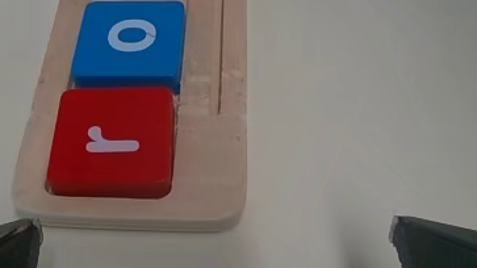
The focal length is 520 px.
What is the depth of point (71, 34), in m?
0.162
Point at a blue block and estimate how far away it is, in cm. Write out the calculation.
Position in the image: (130, 42)
Endpoints: (78, 41), (183, 47)
Size in pixels = sqrt((183 - 78)^2 + (47 - 41)^2) = 105 px
Actual size ≈ 3.1 cm
Depth = focal length * actual size / size in pixels = 520 * 3.1 / 105 = 15.4 cm
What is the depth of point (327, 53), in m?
0.159
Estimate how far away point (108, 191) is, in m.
0.129
